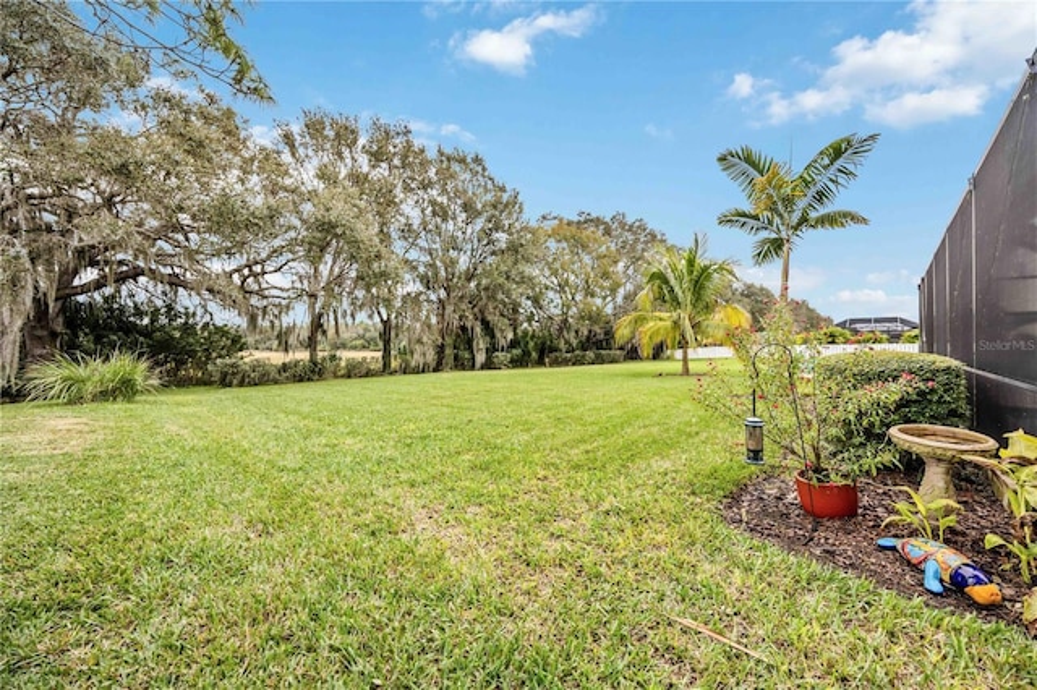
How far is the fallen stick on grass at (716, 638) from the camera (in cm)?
157.8
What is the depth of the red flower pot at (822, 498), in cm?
249.8
